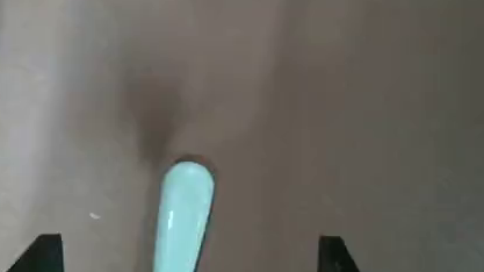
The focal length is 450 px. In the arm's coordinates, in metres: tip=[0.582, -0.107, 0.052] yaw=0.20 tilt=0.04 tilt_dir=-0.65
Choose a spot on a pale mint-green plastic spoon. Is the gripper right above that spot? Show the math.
Pale mint-green plastic spoon: at (187, 191)
Spot straight below the gripper: (197, 195)
Gap right in the image: about -0.005 m
Gap up in the image: about 0.002 m
Image right, in the arm's axes = (cos(yaw), sin(yaw)) = (cos(0.20), sin(0.20)) = (0.980, 0.199)
Image up, in the arm's axes = (-sin(yaw), cos(yaw)) = (-0.199, 0.980)
Move = gap right * image right + gap up * image up = -0.005 * (0.980, 0.199) + 0.002 * (-0.199, 0.980) = (-0.005, 0.001) m
Target = tip + move = (0.582, -0.107) + (-0.005, 0.001) = (0.577, -0.106) m
Length of the move = sqrt((-0.005)^2 + 0.001^2) = 0.005 m
Lined up (within 0.02 m)? 0.005 < 0.02, so yes
